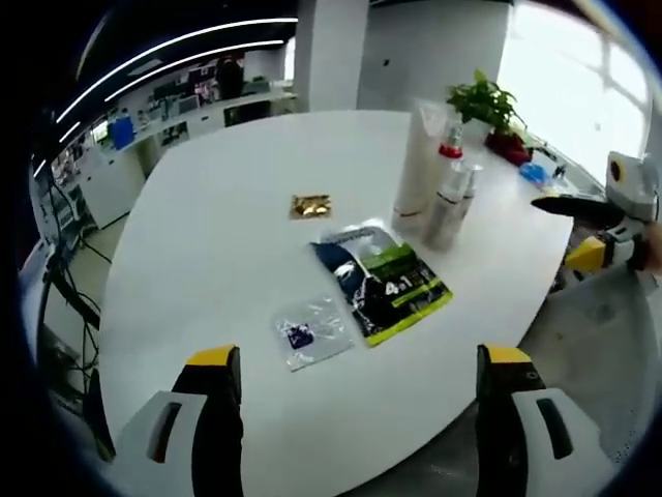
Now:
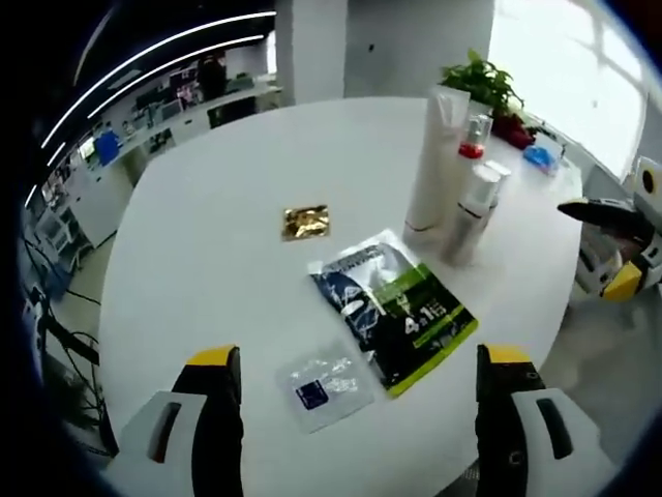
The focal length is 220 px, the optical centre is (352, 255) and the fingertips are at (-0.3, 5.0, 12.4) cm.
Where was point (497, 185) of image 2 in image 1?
[468, 176]
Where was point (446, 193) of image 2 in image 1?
[427, 185]
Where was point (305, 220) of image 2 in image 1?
[311, 205]
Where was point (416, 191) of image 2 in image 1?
[402, 181]
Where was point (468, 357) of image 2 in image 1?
[442, 322]
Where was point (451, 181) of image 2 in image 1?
[432, 175]
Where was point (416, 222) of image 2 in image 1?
[402, 208]
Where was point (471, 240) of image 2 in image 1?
[449, 227]
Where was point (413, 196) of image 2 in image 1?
[400, 186]
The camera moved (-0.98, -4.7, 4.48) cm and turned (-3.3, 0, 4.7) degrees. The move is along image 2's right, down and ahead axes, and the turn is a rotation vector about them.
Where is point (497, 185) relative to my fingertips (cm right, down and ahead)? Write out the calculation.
Same point in image 1: (468, 176)
Lens distortion: too large to triangulate
Estimated depth ≈ 16.3 cm
Right of the camera ≈ 13.3 cm
Down from the camera ≈ -6.4 cm
Offset = (right, down, depth) - fingertips = (13.3, -6.4, 16.3) - (-0.3, 5.0, 12.4) = (13.6, -11.4, 3.9) cm
Between the fingers? no
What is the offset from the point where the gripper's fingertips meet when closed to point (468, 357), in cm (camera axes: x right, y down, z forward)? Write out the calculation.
Same point in image 1: (442, 322)
Lens distortion: too large to triangulate
Estimated depth ≈ 17.5 cm
Right of the camera ≈ 11.3 cm
Down from the camera ≈ 10.0 cm
Offset = (right, down, depth) - fingertips = (11.3, 10.0, 17.5) - (-0.3, 5.0, 12.4) = (11.6, 5.0, 5.1) cm
Between the fingers? no
